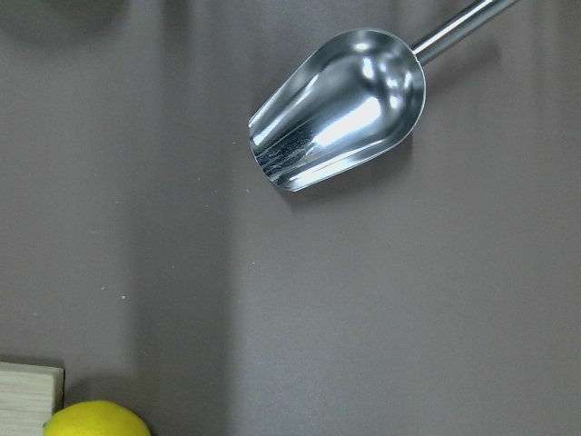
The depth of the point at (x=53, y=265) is 36.9 centimeters.
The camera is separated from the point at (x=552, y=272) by 36.3 centimeters.
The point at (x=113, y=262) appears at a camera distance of 36.8 centimeters.
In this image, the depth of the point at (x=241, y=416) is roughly 36.8 centimeters.
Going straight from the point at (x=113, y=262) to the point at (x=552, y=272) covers 38.2 centimeters.
